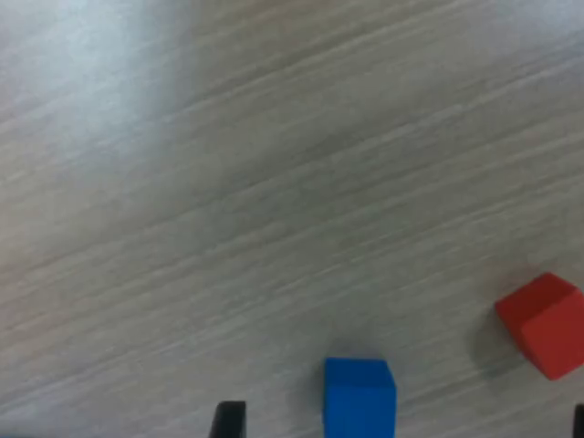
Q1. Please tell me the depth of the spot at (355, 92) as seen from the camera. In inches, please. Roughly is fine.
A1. 8in.

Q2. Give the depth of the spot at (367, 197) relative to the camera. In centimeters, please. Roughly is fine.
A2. 22cm.

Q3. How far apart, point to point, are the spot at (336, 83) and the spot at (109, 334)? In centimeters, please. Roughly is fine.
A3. I'd say 13cm.

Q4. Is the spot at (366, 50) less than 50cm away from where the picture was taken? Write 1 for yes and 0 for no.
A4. 1

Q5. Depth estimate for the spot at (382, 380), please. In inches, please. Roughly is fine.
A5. Approximately 8in.

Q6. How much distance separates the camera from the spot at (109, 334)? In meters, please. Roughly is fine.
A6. 0.23m or so.

